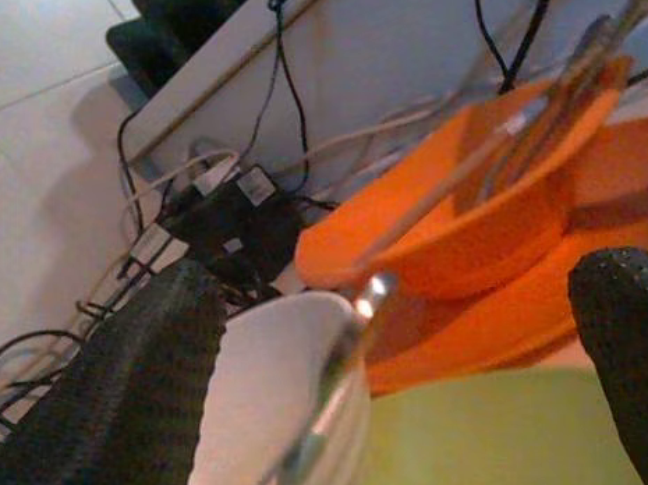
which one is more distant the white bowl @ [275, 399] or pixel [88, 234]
Pixel [88, 234] is further away.
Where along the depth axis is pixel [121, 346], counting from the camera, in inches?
It's 2.9 in away.
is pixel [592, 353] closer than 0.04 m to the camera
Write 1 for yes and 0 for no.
0
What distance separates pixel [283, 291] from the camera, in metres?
Close to 0.527 m.
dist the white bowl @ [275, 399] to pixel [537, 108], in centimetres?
Roughly 19.8 cm in a straight line.
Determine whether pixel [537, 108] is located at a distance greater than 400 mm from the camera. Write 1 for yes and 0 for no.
0
